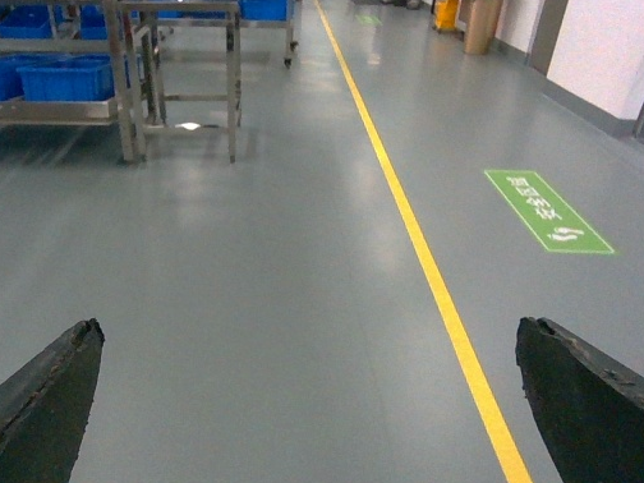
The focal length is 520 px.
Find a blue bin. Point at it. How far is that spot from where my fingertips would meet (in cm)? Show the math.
Where the fingertips would meet: at (305, 342), depth ≈ 10.1 cm
Blue bin: at (78, 79), depth ≈ 230.6 cm
Forward = object depth - fingertip depth = 230.6 - 10.1 = 220.5 cm
Right of the fingertips ≈ -82.6 cm
Down from the fingertips ≈ -68.3 cm
Total distance = √(forward² + right² + down²) = √(220.5² + (-82.6)² + (-68.3)²) = 245.2 cm
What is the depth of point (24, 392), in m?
0.076
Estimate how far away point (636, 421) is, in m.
0.073
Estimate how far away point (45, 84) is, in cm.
232.2
